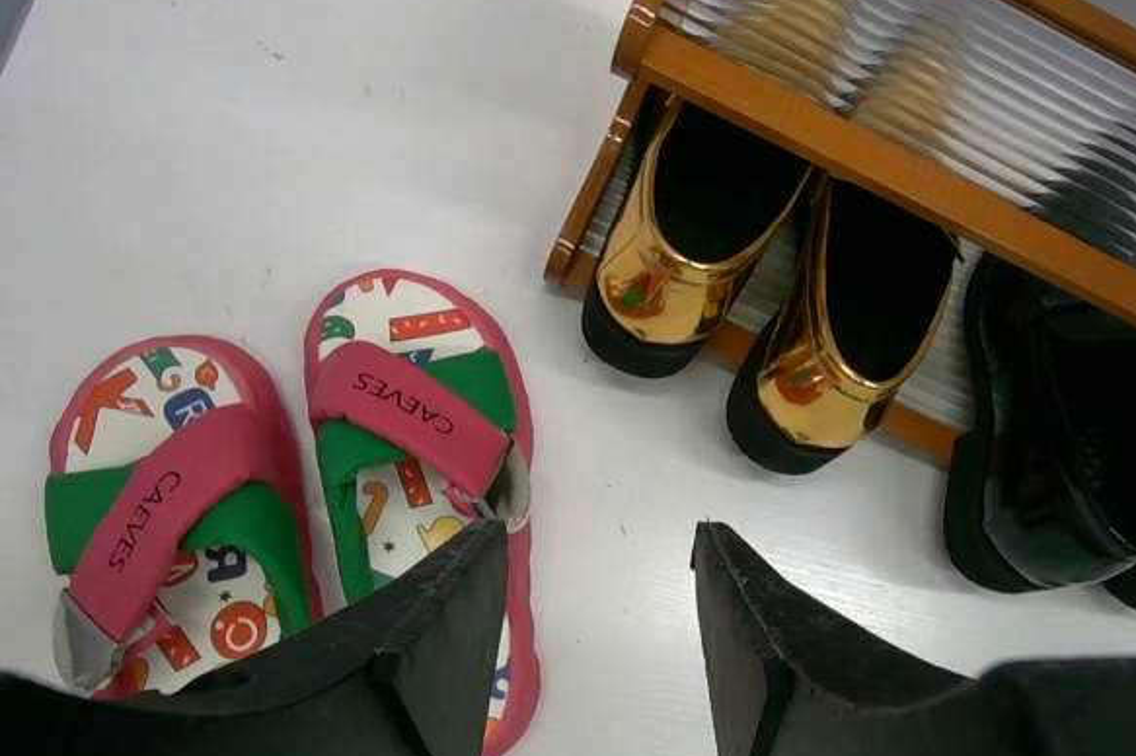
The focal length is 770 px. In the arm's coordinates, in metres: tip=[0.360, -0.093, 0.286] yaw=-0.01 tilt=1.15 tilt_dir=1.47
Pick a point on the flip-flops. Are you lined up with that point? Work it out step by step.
Flip-flops: at (400, 412)
Where the gripper would land if it went straight down: (518, 603)
Error right in the picture ≈ -0.058 m
Error up in the picture ≈ 0.077 m
Picture right, in the arm's axes = (cos(yaw), sin(yaw)) = (cos(-0.01), sin(-0.01)) = (1.000, -0.010)
Picture up, in the arm's axes = (-sin(yaw), cos(yaw)) = (0.010, 1.000)
Move = error right × picture right + error up × picture up = -0.058 × (1.000, -0.010) + 0.077 × (0.010, 1.000) = (-0.057, 0.078) m
Goal = tip + move = (0.360, -0.093) + (-0.057, 0.078) = (0.303, -0.015) m
Length of the move = √((-0.057)² + 0.078²) = 0.097 m
Lined up (within 0.02 m)? 0.097 ≥ 0.02, so no
